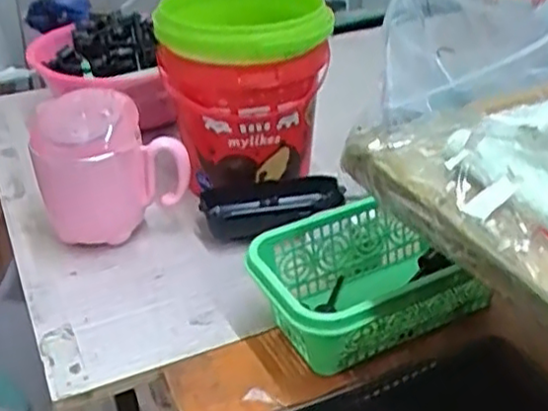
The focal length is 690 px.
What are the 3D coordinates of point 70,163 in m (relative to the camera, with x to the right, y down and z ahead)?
(-0.140, -0.029, 0.472)

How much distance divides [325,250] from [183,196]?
0.439ft

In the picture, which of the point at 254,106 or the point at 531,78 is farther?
the point at 254,106

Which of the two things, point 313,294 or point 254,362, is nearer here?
point 254,362

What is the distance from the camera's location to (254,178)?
1.782 ft

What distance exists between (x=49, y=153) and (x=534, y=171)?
12.54 inches

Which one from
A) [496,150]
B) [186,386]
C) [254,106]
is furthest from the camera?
[254,106]

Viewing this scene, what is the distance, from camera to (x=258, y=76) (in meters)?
0.49

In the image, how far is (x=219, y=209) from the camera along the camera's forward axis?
1.756 feet

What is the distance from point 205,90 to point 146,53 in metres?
0.16

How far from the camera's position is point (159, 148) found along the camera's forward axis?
0.50 m

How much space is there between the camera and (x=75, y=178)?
0.49 meters

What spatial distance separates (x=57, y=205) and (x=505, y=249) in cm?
36.0

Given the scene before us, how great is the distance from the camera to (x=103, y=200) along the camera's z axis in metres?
0.52

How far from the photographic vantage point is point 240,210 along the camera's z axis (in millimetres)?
540

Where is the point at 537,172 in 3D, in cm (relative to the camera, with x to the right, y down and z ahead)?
(11.5, -1.4, 30.1)

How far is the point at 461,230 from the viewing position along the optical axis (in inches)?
11.84

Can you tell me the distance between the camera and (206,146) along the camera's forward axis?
0.53 m

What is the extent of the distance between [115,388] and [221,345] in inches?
2.70

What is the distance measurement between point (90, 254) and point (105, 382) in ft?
0.41

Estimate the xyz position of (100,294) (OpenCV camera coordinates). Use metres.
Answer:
(-0.119, 0.061, 0.469)

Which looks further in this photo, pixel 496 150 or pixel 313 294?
pixel 313 294

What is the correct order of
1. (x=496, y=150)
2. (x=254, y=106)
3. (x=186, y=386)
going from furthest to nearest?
(x=254, y=106) > (x=186, y=386) > (x=496, y=150)
